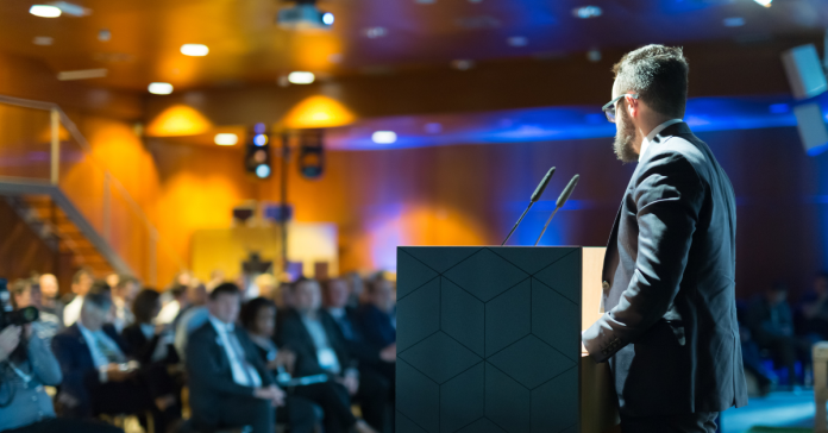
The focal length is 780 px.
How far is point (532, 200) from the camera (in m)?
1.879
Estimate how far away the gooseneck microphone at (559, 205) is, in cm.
187.4
